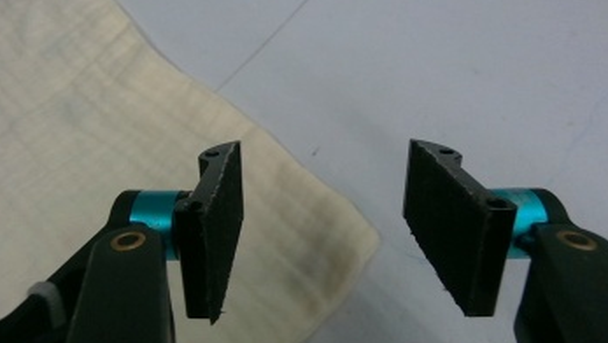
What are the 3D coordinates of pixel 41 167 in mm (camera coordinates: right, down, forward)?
(-115, -2, 161)

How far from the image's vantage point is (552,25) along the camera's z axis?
0.17 metres

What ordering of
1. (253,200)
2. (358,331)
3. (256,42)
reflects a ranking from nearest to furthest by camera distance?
(358,331) < (253,200) < (256,42)

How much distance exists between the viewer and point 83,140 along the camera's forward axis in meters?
0.16

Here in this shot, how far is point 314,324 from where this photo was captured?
0.13 meters

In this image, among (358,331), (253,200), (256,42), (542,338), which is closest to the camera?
(542,338)

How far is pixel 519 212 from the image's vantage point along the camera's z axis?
3.06 inches

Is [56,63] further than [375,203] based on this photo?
Yes

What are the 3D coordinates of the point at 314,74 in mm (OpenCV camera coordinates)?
(4, -43, 167)

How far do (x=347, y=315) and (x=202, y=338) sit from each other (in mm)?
49

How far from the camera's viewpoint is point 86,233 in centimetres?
14.7

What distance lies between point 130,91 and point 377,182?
11.9 cm

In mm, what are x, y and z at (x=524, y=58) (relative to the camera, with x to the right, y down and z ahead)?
(92, -47, 161)

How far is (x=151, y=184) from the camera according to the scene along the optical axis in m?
0.15

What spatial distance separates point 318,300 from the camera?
131 millimetres

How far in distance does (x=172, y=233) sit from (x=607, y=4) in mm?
201

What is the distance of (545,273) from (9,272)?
17.5 cm

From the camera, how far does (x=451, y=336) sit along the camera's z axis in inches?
4.85

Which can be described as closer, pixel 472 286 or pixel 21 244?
pixel 472 286

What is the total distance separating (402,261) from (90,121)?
14.6 cm

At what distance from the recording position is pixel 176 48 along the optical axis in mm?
180

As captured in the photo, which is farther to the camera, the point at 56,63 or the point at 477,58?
the point at 56,63

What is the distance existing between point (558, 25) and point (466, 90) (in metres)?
0.05
